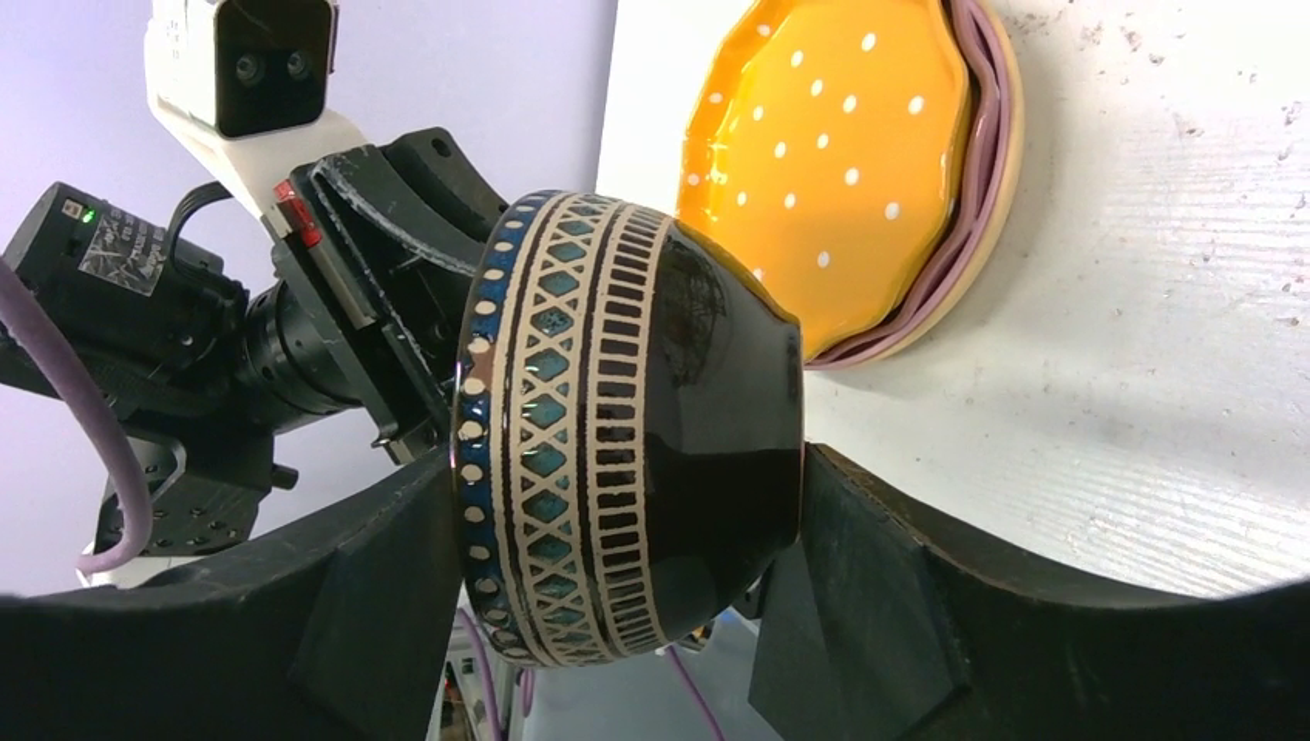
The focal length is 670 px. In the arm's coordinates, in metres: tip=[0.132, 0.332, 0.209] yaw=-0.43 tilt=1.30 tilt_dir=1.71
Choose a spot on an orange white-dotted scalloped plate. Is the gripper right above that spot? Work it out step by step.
Orange white-dotted scalloped plate: pixel (830, 119)
Going straight down, the gripper lands at: (1136, 439)
Error right in the picture ≈ -0.103 m
Error up in the picture ≈ 0.153 m
Picture right, in the arm's axes = (cos(yaw), sin(yaw)) = (cos(-0.43), sin(-0.43)) = (0.909, -0.417)
Picture up, in the arm's axes = (-sin(yaw), cos(yaw)) = (0.417, 0.909)
Move = error right · picture right + error up · picture up = -0.103 · (0.909, -0.417) + 0.153 · (0.417, 0.909) = (-0.030, 0.182) m
Goal = tip + move = (0.132, 0.332) + (-0.030, 0.182) = (0.102, 0.514) m
Length of the move = √((-0.030)² + 0.182²) = 0.184 m
Lined up (within 0.02 m)? 0.184 ≥ 0.02, so no
